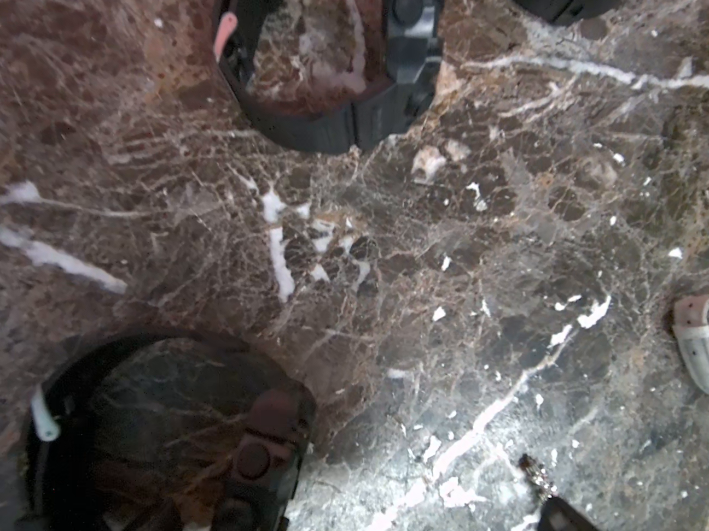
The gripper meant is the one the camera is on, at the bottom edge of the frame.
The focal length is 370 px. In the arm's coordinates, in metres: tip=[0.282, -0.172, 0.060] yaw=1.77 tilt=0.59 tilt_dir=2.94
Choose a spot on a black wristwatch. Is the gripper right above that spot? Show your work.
Black wristwatch: pixel (396, 98)
Going straight down, the gripper lands at: (326, 457)
Error right in the picture ≈ 0.015 m
Error up in the picture ≈ 0.112 m
Picture right, in the arm's axes = (cos(yaw), sin(yaw)) = (cos(1.77), sin(1.77)) = (-0.198, 0.980)
Picture up, in the arm's axes = (-sin(yaw), cos(yaw)) = (-0.980, -0.198)
Move = error right × picture right + error up × picture up = 0.015 × (-0.198, 0.980) + 0.112 × (-0.980, -0.198) = (-0.113, -0.007) m
New position = tip + move = (0.282, -0.172) + (-0.113, -0.007) = (0.169, -0.179) m
Length of the move = √((-0.113)² + (-0.007)²) = 0.113 m
Lined up (within 0.02 m)? 0.113 ≥ 0.02, so no
